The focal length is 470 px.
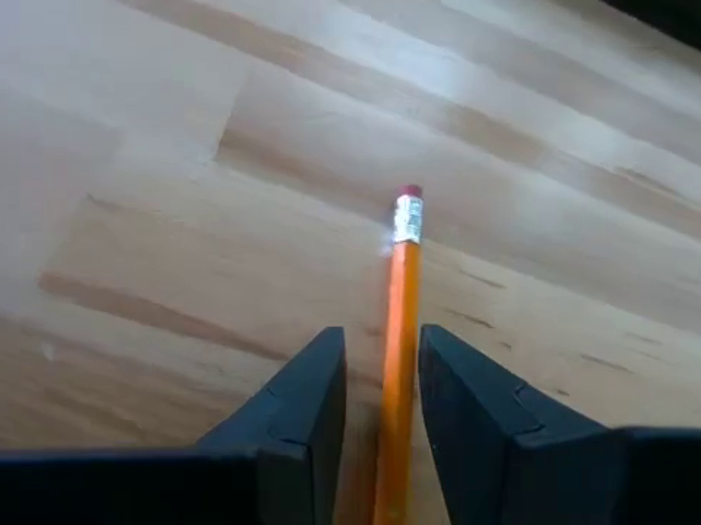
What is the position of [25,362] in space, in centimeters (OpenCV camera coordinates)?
(-5.5, 1.7, 7.7)

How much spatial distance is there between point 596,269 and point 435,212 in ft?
0.172

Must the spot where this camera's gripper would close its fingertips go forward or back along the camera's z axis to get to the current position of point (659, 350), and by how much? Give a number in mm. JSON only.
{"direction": "forward", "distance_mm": 24}

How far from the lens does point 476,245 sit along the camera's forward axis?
0.126m

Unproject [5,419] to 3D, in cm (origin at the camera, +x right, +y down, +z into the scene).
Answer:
(-5.6, 2.5, 7.3)

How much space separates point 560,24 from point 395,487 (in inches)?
7.47

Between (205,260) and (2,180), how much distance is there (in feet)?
0.137

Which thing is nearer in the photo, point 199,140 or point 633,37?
point 199,140

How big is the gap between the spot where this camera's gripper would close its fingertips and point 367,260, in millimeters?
20

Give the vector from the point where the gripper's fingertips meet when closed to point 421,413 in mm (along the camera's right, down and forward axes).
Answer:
(9, 13, -8)

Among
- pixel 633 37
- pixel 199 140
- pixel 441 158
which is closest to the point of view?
pixel 199 140

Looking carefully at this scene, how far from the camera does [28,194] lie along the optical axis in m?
0.089

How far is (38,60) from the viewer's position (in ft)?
0.336

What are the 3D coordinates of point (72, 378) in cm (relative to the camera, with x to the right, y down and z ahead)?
(-4.8, 2.0, 7.9)

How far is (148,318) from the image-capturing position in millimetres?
88

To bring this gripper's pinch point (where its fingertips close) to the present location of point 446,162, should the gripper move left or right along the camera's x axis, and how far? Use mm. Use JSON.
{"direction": "right", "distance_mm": 21}

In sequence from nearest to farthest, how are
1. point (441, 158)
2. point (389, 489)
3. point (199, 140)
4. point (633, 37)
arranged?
point (389, 489)
point (199, 140)
point (441, 158)
point (633, 37)

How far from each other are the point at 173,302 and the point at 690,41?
0.904ft

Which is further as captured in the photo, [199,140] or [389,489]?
[199,140]

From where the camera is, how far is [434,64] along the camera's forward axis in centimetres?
15.3

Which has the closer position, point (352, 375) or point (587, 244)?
point (352, 375)

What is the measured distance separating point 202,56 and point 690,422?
0.159 meters

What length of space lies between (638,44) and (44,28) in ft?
0.744

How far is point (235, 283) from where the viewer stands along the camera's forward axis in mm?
97

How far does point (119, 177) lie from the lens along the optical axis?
98 mm

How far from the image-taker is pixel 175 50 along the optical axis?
118 mm

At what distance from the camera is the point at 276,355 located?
94 millimetres
